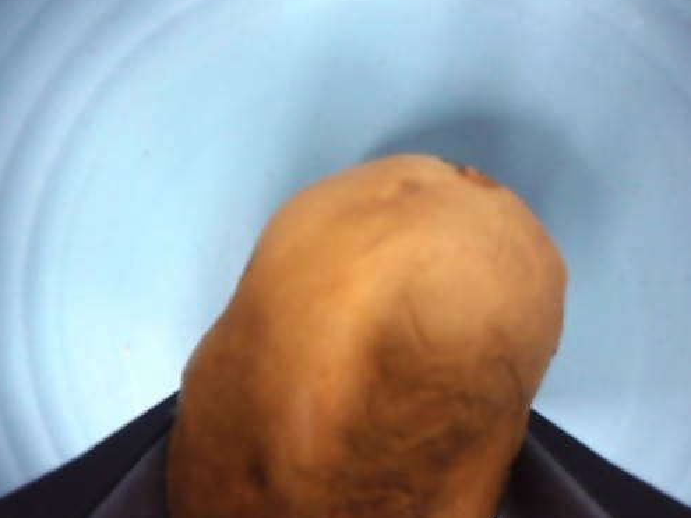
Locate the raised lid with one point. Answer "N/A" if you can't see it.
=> N/A
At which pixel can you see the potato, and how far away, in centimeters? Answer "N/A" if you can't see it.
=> column 373, row 379, 8 centimetres
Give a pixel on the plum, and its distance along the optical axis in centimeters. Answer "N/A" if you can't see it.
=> N/A
